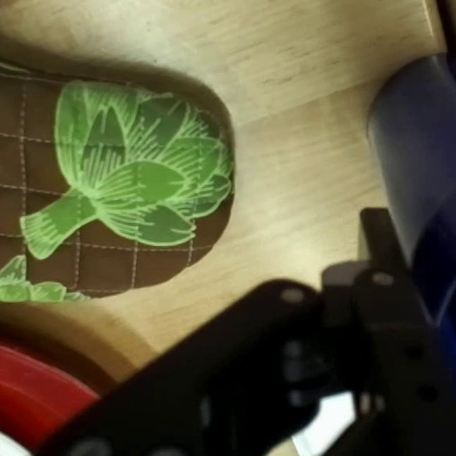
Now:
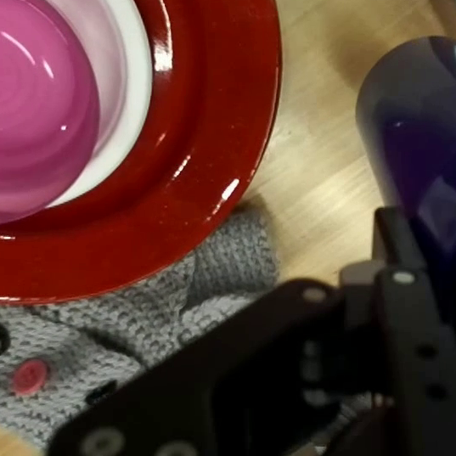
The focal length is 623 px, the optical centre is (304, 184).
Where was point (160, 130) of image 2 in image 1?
out of view
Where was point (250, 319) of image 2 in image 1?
on the gripper
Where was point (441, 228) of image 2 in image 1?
on the gripper
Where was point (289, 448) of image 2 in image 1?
on the gripper
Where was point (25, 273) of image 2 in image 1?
out of view
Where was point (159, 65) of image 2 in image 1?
out of view
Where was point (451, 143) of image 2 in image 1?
moved
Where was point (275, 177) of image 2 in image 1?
out of view
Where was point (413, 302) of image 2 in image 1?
on the gripper
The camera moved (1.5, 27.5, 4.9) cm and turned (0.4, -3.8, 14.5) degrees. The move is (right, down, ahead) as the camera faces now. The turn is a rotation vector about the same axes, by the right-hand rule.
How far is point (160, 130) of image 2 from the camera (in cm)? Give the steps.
In image 1: out of view, so can't triangulate
Depth ≈ 31.9 cm
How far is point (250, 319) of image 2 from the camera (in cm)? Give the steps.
In image 1: it moves with the camera, so can't triangulate
Depth ≈ 11.1 cm
